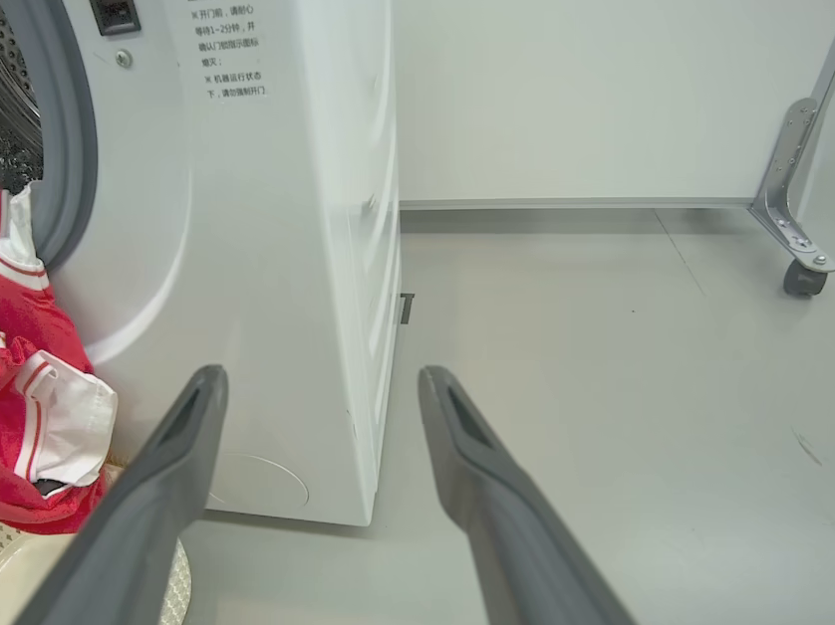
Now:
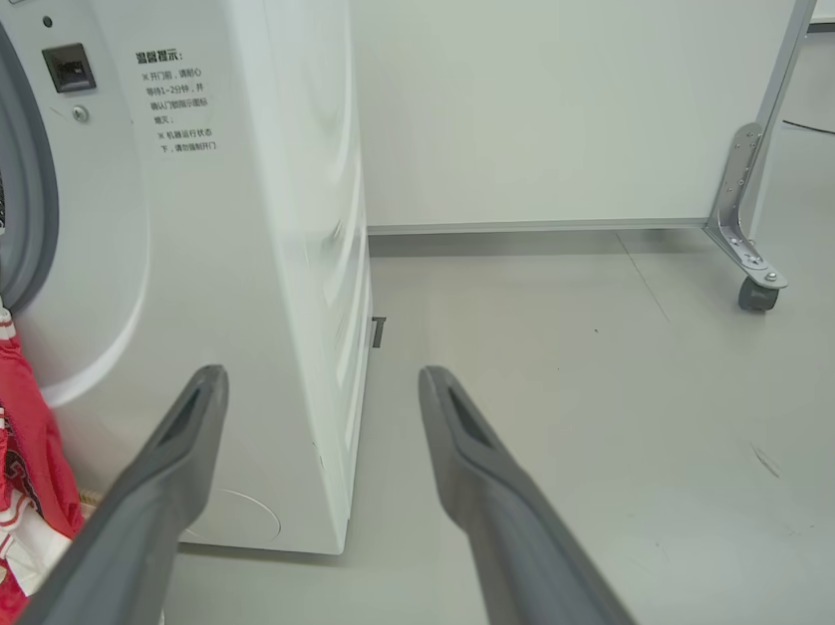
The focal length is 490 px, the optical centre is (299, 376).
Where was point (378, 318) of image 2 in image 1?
[406, 295]
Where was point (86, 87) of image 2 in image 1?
[130, 29]
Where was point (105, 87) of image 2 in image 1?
[150, 29]
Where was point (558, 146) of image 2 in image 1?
[600, 119]
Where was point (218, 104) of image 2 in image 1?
[269, 45]
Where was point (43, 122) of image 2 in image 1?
[85, 68]
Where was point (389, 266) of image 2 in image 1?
[418, 242]
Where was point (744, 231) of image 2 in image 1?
[792, 212]
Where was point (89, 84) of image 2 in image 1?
[133, 26]
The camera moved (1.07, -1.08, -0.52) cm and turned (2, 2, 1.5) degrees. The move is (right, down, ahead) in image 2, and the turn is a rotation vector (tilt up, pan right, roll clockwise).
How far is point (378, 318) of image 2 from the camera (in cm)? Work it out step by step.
In image 1: (406, 295)
Lens distortion: small
With the camera's turn undone = (406, 295) rotated by (-2, -2, -1.5) degrees = (386, 310)
Parallax in x = 386 - 378 = 8 px, too small to triangulate
Depth by eye: about 70.0 cm
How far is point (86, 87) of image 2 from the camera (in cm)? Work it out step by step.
In image 1: (130, 29)
Lens distortion: small
With the camera's turn undone = (130, 29) rotated by (-2, -2, -1.5) degrees = (106, 54)
Parallax in y = 54 - 87 = -33 px
Pixels from centre = 54 - 376 = -322 px
Depth = (focal length * move down - pixels from centre * move ahead) / parallax = (490 * (-1.08) - (-322) * (-0.52)) / (-33) = (-529.2 - 167.44) / (-33) = -696.64 / (-33) = 21.1 cm
